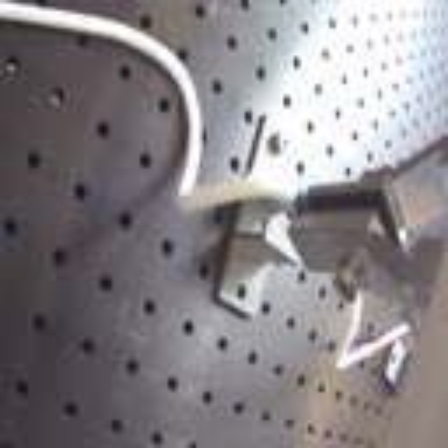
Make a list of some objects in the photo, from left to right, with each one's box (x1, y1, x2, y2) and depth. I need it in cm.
metal bracket: [217, 119, 298, 315], 18.9 cm
metal bracket: [385, 340, 410, 392], 31.9 cm

